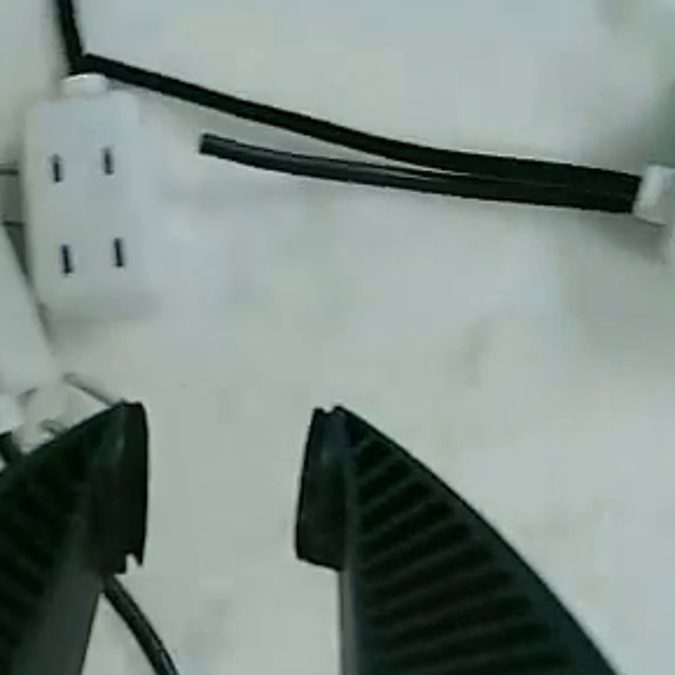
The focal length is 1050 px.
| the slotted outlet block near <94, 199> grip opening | 2.9 centimeters |
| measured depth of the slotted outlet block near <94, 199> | 23.1 centimeters |
